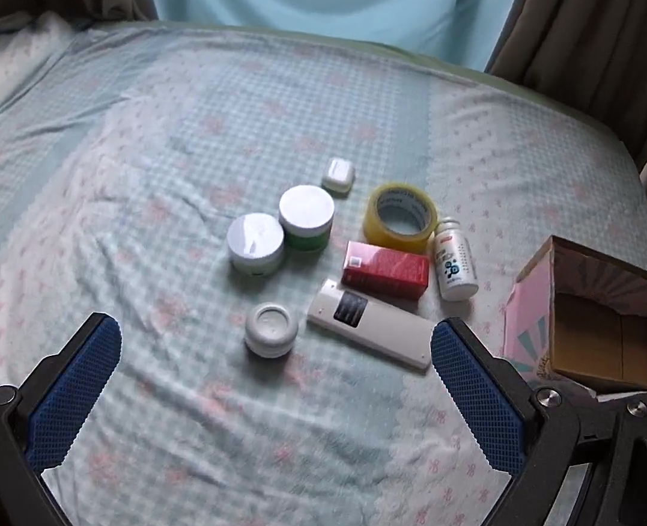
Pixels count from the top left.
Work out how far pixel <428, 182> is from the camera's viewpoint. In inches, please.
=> Approximately 21.0 inches.
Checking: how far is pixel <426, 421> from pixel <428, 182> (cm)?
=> Approximately 33.9 centimeters.
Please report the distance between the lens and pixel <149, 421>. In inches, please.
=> Approximately 12.6 inches.
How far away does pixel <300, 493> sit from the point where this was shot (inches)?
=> Approximately 11.9 inches.
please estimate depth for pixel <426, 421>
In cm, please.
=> Approximately 35.4 centimeters.
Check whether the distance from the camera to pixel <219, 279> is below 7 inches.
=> Nope.
